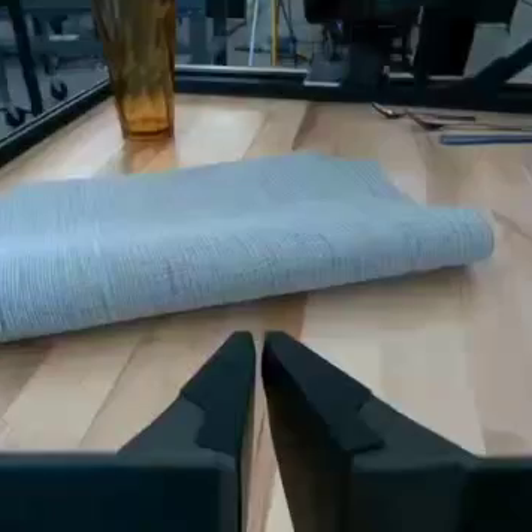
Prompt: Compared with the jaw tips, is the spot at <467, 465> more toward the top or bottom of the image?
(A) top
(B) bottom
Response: B

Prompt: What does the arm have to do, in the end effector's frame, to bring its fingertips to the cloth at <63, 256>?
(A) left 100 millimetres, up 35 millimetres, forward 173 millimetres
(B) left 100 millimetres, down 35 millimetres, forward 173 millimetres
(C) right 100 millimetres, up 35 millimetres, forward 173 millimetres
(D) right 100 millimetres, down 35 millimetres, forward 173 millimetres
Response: B

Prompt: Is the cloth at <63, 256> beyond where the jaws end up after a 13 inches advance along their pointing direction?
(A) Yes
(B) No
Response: B

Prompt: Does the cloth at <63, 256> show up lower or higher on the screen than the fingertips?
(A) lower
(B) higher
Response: B

